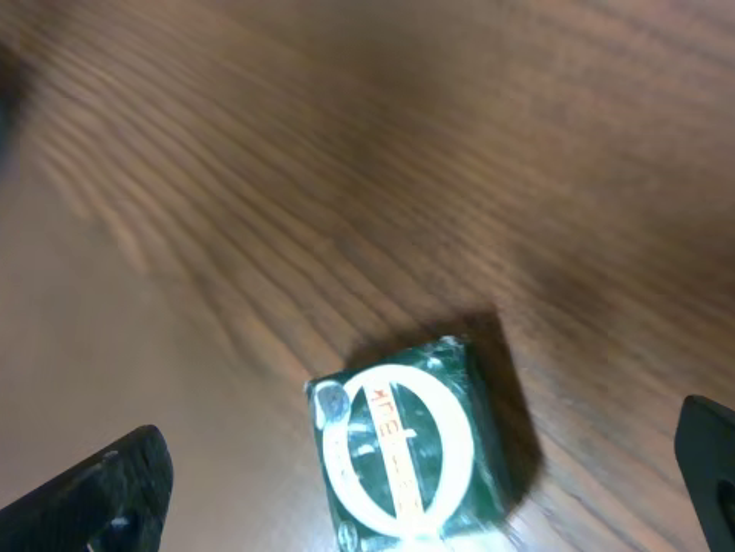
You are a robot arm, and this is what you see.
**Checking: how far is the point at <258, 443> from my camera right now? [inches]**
8.9

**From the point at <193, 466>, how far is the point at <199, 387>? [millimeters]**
37

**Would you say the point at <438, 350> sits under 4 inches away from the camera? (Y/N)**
N

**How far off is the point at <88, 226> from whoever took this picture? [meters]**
0.309

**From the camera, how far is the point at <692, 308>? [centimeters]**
15.7

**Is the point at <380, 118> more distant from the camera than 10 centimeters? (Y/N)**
Y

